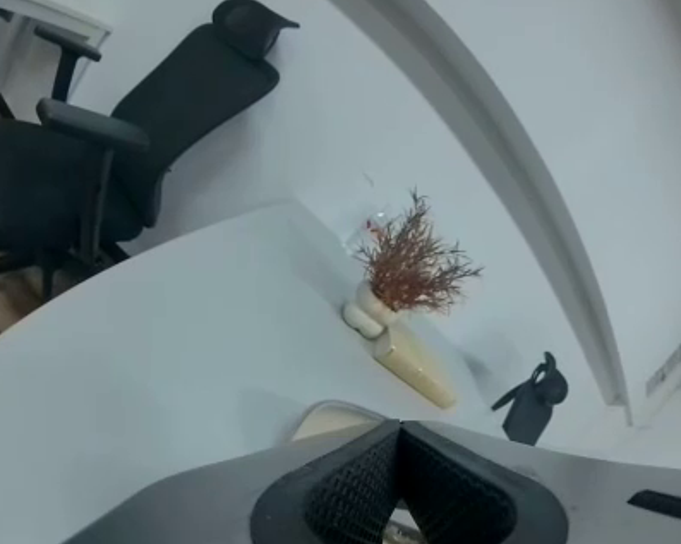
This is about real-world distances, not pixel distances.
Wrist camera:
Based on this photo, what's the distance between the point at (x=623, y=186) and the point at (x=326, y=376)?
About 132.1 cm apart.
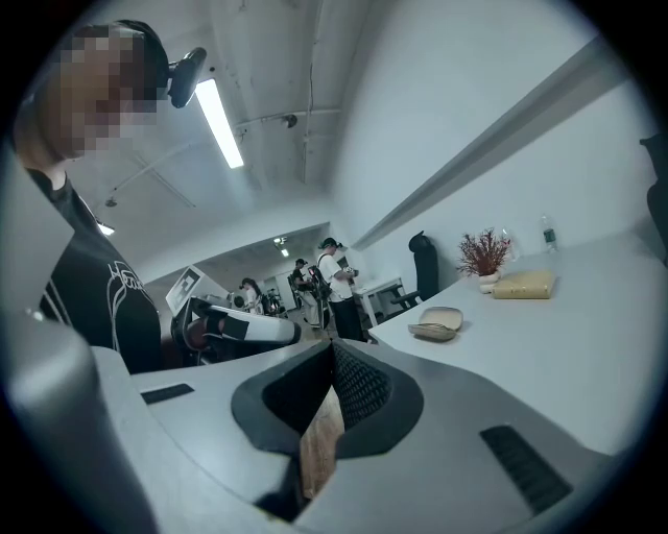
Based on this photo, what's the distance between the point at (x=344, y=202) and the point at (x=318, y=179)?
About 104.7 cm apart.
